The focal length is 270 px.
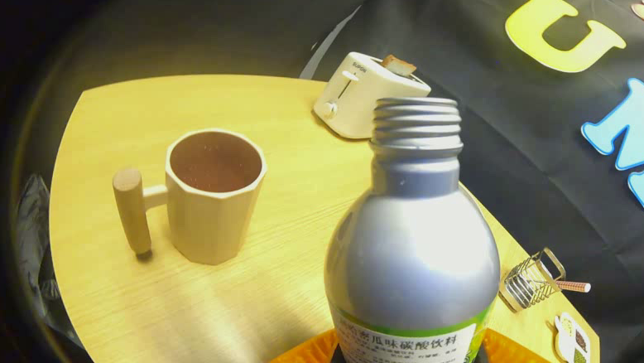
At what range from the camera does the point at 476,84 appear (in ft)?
2.061

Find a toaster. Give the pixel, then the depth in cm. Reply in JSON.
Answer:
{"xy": [362, 91], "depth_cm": 47.0}

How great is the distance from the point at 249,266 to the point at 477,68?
2.533 ft

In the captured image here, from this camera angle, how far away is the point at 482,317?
0.221 feet

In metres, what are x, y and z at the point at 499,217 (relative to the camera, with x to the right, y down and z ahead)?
(0.466, 0.101, 0.602)

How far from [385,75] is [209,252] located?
0.416 metres

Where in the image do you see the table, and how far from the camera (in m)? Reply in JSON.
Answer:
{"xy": [205, 309], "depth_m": 0.202}

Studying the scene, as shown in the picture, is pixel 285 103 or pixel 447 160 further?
pixel 285 103

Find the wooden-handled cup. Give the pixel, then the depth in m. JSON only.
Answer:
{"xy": [212, 194], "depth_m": 0.180}

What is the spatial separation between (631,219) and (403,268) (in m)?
0.747

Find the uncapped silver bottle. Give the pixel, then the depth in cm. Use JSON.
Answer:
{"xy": [412, 268], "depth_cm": 6.6}

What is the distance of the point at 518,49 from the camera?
0.522 m

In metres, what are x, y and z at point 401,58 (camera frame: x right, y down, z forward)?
(0.226, -0.483, 0.801)

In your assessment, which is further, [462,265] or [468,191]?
[468,191]

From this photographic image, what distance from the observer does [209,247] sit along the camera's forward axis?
0.725 ft

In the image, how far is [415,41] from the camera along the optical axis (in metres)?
0.761

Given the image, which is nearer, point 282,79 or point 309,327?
point 309,327

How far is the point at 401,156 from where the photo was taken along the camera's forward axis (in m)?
0.074

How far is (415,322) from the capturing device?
6.4 centimetres

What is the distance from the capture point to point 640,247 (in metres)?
0.288

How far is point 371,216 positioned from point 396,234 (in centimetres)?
1.1
